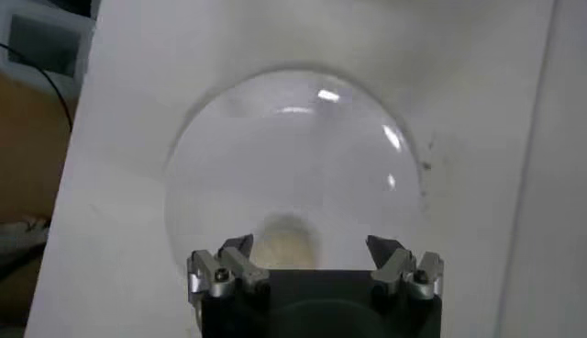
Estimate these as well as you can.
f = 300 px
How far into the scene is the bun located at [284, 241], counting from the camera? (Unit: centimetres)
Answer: approx. 37.8cm
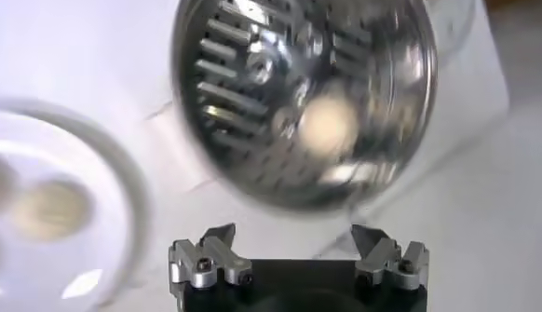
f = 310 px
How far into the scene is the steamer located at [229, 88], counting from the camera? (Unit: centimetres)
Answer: approx. 36.7cm
